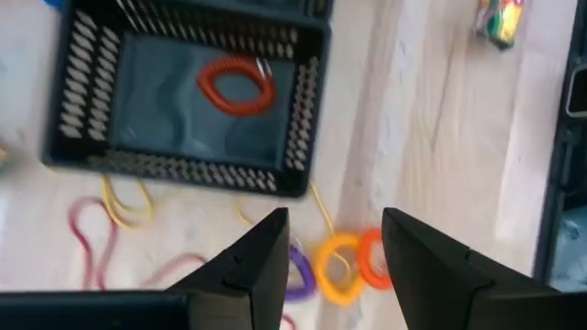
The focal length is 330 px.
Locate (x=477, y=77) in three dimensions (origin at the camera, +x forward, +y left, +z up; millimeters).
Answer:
(275, -158, 75)

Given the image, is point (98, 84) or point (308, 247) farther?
point (308, 247)

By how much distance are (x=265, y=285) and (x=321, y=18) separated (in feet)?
0.611

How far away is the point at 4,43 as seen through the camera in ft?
0.769

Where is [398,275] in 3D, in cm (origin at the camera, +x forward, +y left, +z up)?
(9.0, -2.9, -3.1)

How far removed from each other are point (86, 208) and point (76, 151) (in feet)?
0.184

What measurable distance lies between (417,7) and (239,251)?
0.272 meters

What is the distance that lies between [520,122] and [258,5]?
0.243 meters

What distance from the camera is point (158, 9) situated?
8.13 inches

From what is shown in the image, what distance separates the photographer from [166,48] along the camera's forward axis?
0.795 feet

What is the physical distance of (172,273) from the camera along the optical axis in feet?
0.814

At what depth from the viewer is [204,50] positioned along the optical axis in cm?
24.6

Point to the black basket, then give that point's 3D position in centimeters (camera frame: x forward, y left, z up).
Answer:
(307, 87), at (22.3, -0.9, 5.2)

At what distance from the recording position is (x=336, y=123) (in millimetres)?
262

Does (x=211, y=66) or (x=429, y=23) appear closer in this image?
(x=211, y=66)

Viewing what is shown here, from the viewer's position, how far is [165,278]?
0.248 meters

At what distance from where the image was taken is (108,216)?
0.243 meters

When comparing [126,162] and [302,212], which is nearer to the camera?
[126,162]
